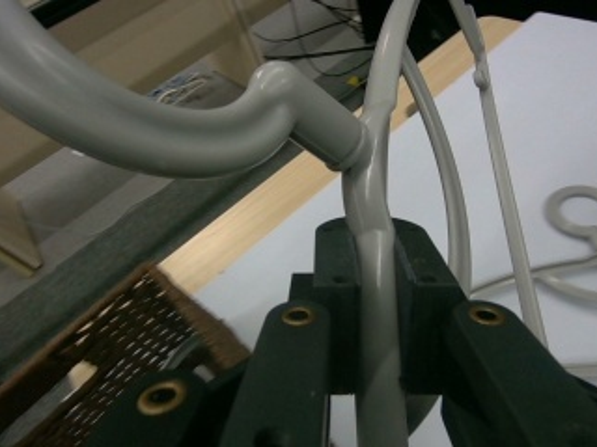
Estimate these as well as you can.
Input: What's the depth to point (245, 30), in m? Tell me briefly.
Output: That's 1.59 metres.
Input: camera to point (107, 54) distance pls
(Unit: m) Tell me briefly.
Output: Around 1.37 metres.
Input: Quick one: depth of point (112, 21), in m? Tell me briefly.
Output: About 1.33 metres from the camera.
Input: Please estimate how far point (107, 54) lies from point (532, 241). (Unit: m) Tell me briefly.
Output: About 1.43 metres.
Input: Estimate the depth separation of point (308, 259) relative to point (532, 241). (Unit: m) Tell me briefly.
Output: About 0.07 metres further away.
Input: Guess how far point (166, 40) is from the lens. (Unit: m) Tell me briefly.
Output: Estimated at 1.46 metres.
